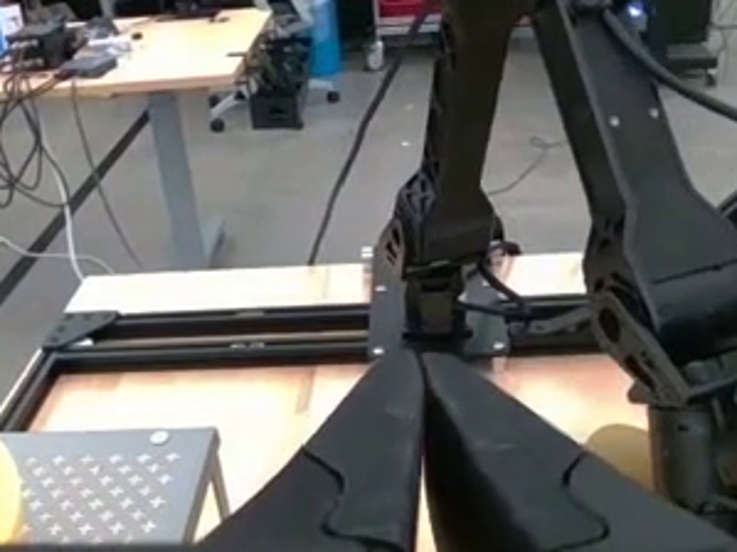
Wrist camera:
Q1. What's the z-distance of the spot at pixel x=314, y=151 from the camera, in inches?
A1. I'd say 136 inches.

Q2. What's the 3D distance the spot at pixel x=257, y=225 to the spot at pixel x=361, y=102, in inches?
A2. They're about 53 inches apart.

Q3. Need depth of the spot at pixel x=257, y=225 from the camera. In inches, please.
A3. Estimated at 113 inches.

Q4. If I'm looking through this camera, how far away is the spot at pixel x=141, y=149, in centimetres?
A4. 358 centimetres from the camera.

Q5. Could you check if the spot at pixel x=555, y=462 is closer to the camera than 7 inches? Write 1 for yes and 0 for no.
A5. 1

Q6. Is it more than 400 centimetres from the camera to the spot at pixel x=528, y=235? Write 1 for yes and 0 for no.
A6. 0

